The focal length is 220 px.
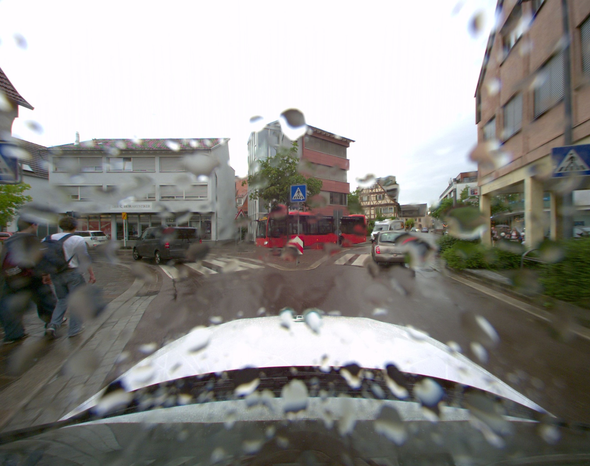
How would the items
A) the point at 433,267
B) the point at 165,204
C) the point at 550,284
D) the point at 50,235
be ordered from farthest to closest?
the point at 165,204 > the point at 433,267 > the point at 550,284 > the point at 50,235

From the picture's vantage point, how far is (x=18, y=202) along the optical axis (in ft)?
11.8

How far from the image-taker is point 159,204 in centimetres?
2117

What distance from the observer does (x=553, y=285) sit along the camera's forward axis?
4.11 metres

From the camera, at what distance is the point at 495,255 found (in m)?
7.27

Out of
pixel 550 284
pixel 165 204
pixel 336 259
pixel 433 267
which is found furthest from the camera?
pixel 165 204

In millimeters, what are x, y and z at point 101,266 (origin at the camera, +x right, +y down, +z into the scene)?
(-3109, 533, 3471)

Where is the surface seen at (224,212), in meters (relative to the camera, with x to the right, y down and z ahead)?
(-8.45, -2.14, 25.02)

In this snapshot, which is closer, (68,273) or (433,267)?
(68,273)

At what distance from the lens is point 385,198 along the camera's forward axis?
47.8m

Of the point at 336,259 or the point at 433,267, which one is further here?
the point at 336,259

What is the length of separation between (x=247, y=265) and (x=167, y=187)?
650 inches

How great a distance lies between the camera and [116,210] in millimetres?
21117

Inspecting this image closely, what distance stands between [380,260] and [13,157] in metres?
9.74

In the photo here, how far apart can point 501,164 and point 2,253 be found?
1466cm

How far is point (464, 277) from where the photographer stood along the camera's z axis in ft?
22.6

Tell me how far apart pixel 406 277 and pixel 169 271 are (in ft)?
28.3

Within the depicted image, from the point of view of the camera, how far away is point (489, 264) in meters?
7.19

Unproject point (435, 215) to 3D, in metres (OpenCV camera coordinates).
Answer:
(23.93, -2.86, 38.88)

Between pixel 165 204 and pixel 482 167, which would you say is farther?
pixel 165 204

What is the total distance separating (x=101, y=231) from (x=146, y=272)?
20.1 ft

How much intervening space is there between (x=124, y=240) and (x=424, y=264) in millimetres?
26147

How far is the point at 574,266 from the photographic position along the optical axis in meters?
3.63
